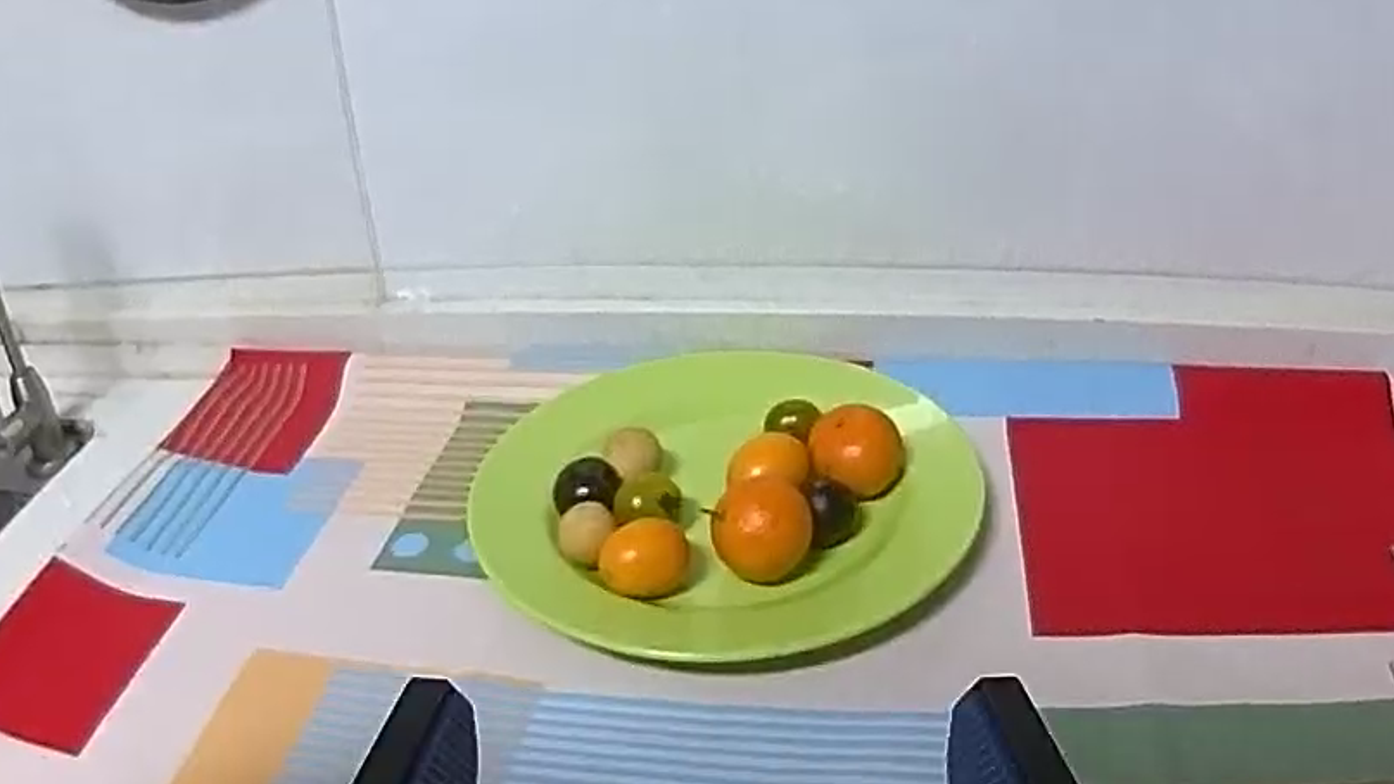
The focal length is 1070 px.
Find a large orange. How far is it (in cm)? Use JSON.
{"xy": [767, 517], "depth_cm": 40.3}
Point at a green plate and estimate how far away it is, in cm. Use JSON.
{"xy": [700, 406], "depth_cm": 51.9}
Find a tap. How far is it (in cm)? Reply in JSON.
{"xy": [19, 422], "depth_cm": 53.7}
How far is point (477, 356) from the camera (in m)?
0.573
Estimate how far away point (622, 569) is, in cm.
39.9
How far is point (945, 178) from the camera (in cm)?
50.3
